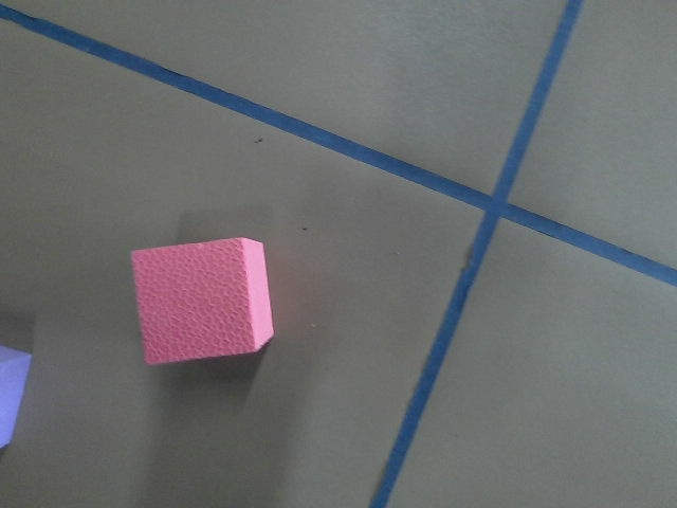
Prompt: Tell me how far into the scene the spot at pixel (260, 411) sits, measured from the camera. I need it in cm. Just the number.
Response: 31.5

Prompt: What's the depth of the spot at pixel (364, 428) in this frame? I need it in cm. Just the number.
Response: 31.4

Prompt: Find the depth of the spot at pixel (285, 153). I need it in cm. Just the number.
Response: 31.8

